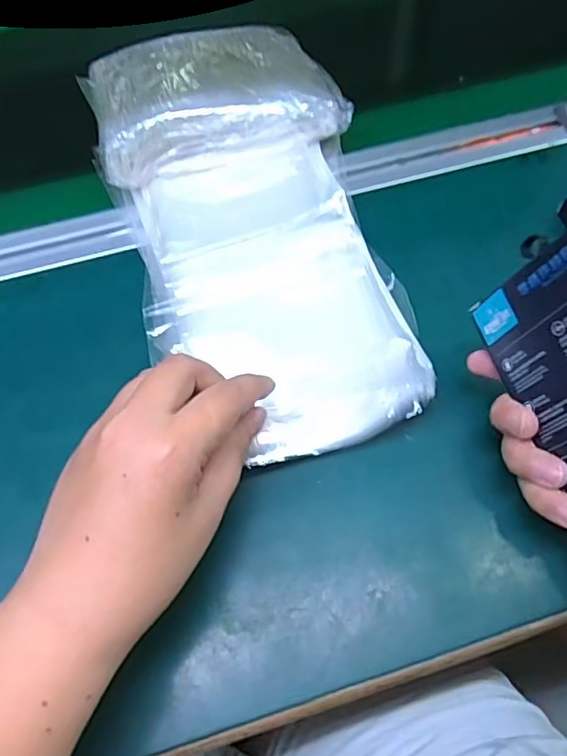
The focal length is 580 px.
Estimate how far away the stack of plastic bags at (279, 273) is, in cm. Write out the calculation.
Edges: (192, 31), (323, 454)
Actual size ≈ 29.1 cm
Apparent size = √((323 − 192)² + (454 − 31)²) = 443 px
Depth = focal length × actual size ÷ apparent size = 580 × 29.1 ÷ 443 = 38.1 cm
